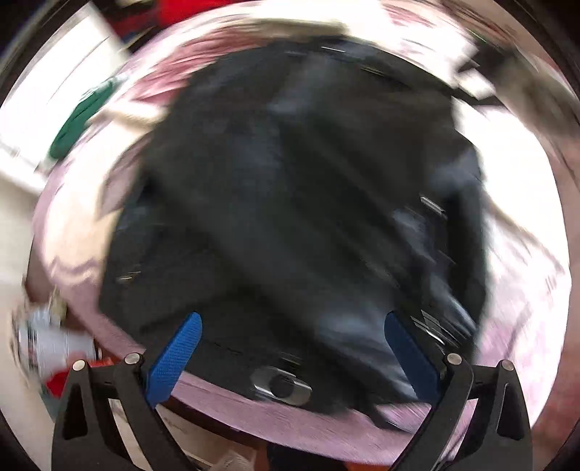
Input: Between the black jacket seen at (x=290, y=203) and the spot at (x=433, y=77), which is further from where the shot was taken?
Output: the spot at (x=433, y=77)
Input: Which of the spot at (x=231, y=118) and the spot at (x=378, y=309) is at the front, depth-wise?
Output: the spot at (x=378, y=309)
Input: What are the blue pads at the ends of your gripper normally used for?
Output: They are used to grip and hold objects.
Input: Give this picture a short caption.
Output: Gripper above a dark folded garment
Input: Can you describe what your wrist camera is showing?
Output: A dark, folded garment that looks like a jacket lies on a pinkish patterned cloth, with blue-tipped gripper fingers at the bottom of the view and blurry clutter around the edges.
